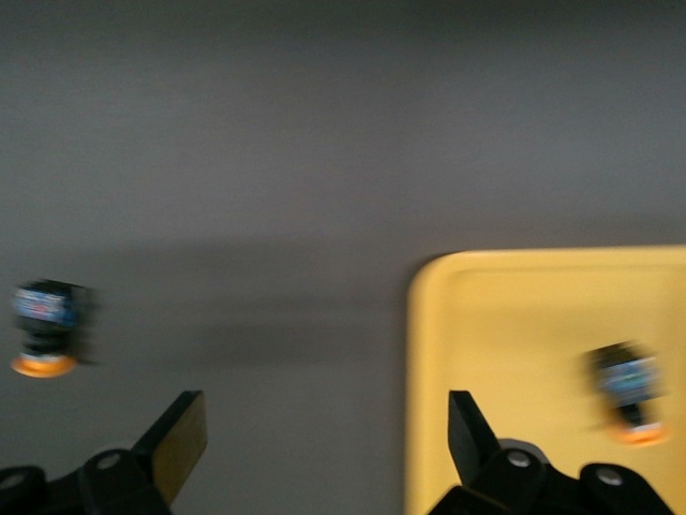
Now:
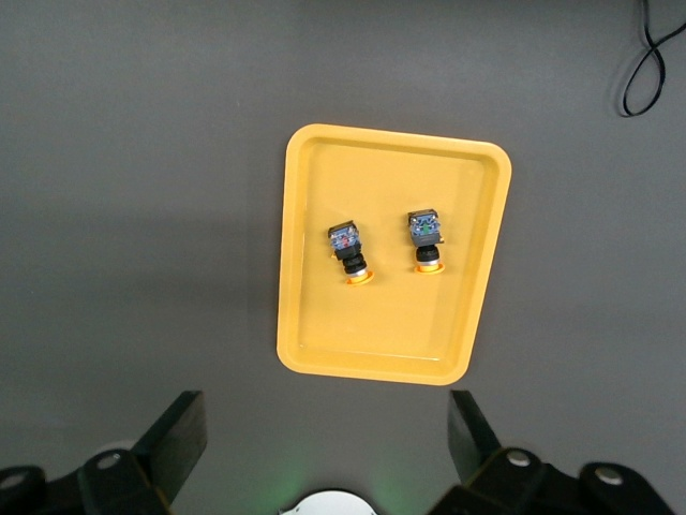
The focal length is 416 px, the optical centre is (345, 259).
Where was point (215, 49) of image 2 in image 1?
[300, 160]
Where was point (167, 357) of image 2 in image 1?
out of view
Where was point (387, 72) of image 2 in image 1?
[551, 162]
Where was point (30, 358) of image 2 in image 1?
out of view
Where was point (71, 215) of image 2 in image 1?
[114, 393]
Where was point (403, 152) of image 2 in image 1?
[580, 270]
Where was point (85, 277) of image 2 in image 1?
hidden
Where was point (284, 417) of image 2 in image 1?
out of view
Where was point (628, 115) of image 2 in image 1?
out of view
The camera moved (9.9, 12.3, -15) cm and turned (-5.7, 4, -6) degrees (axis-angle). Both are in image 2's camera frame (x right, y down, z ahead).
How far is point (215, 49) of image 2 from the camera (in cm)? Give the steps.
Same point in image 1: (300, 160)
Lens distortion: small
Without the rotation = (300, 160) rotated by (5.7, -4, 6) degrees = (282, 108)
Parallax in x = 282 − 215 = 67 px
Pixels from centre = 282 − 345 = -63 px
Depth = (focal length × move right − pixels from centre × move ahead) ÷ parallax = (416 × 9.9 − (-63) × (-15)) ÷ 67 = (4118.4 − 945) ÷ 67 = 3173.4 ÷ 67 = 47.4 cm
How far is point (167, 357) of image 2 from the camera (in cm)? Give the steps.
Same point in image 1: out of view, so can't triangulate
Estimated depth ≈ 60.9 cm
